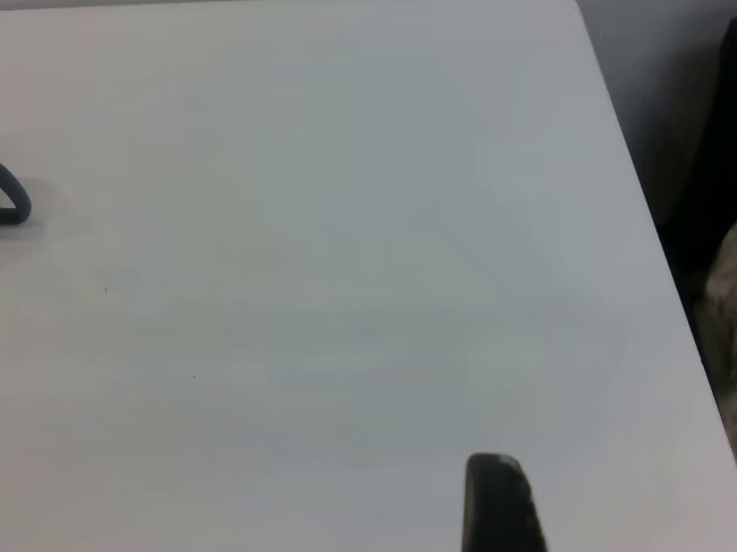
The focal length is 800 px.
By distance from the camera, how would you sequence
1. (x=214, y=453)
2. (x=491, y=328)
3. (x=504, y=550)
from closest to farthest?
(x=504, y=550), (x=214, y=453), (x=491, y=328)

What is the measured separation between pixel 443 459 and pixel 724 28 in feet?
2.081

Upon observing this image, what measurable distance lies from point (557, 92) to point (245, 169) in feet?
0.890

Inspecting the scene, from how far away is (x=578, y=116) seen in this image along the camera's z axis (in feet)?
2.213

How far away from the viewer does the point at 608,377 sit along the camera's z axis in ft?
1.765

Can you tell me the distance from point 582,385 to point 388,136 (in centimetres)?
25.7

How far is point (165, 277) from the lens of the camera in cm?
57.7

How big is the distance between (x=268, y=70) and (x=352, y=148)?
0.385ft

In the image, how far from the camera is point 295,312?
0.562 m

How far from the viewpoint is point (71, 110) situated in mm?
671

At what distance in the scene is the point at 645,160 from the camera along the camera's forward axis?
3.470 ft

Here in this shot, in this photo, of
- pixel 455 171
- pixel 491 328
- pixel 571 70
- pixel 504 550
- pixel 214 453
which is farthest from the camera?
pixel 571 70

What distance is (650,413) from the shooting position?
0.524 meters

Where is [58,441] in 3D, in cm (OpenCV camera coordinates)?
(-19.7, 10.6, 50.5)

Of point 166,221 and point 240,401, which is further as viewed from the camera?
point 166,221

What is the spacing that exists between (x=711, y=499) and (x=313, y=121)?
1.330 ft

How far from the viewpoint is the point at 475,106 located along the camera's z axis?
0.681 meters

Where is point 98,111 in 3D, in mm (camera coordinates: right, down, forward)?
(-226, -138, 671)

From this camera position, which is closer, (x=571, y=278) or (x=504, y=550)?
(x=504, y=550)

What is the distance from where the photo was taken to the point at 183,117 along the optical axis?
0.668 meters

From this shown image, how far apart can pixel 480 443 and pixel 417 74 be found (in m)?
0.342

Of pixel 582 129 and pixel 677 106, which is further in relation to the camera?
pixel 677 106

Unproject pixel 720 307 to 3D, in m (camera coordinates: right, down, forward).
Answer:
(0.372, 0.034, 0.868)
